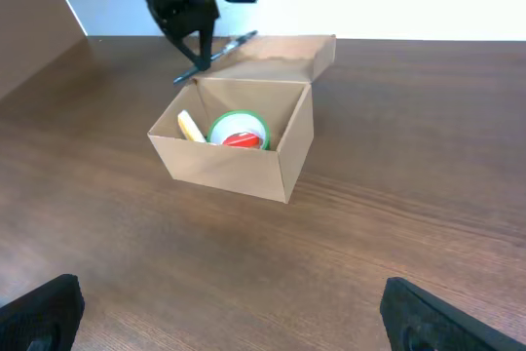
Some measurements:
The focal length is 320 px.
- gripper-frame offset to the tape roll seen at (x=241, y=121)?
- 0.9 cm to the right, then 5.2 cm down, then 38.8 cm forward
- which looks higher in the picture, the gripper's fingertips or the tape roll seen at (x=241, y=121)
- The tape roll seen at (x=241, y=121)
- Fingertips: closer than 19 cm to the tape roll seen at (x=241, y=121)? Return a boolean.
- False
